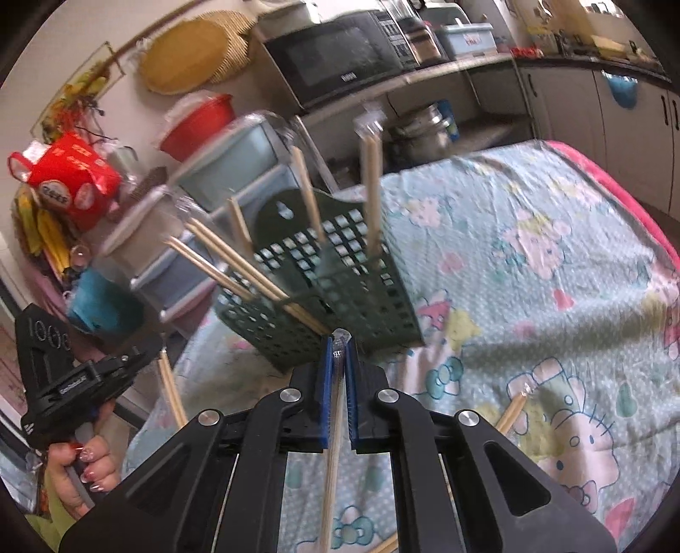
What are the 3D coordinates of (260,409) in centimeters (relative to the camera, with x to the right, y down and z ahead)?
(-2.4, 4.0, 7.1)

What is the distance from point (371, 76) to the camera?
0.632m

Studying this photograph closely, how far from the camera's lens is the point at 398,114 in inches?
41.07

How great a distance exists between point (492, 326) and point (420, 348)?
6.9 cm

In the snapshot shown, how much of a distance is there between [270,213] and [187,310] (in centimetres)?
71.8

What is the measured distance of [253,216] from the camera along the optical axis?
2.399ft

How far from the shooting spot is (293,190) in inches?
8.98

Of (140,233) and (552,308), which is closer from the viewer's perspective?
(552,308)

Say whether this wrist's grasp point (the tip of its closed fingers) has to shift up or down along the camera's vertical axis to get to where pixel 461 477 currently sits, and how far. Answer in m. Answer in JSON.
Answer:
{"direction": "down", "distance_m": 0.018}

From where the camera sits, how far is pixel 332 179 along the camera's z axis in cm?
71.8

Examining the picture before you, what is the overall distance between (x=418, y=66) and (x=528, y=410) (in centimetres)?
101.1

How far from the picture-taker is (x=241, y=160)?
0.653 m

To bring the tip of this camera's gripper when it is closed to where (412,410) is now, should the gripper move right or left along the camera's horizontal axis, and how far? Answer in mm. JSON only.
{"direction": "right", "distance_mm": 22}

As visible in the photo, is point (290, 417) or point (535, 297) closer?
point (290, 417)

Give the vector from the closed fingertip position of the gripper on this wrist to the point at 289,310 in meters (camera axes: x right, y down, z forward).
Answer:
(-0.043, -0.010, 0.094)

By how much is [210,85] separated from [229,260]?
40.13 inches

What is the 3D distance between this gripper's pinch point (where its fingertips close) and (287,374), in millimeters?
176

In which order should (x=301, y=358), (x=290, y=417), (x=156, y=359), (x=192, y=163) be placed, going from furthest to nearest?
(x=192, y=163) → (x=301, y=358) → (x=156, y=359) → (x=290, y=417)

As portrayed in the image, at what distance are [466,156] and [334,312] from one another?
1.559ft

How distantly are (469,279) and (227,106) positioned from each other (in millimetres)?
807

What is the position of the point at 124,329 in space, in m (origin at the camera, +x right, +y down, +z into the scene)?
(-1.008, 0.231, 0.913)

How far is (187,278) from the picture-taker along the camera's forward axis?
0.765m

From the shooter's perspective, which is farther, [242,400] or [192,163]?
[192,163]

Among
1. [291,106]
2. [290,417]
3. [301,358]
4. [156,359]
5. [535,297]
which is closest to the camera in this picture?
[290,417]

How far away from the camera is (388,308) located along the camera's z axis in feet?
0.684

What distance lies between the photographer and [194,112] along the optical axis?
54.6 cm

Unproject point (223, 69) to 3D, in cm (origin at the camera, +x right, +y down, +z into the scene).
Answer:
(-44.8, -82.7, 70.3)
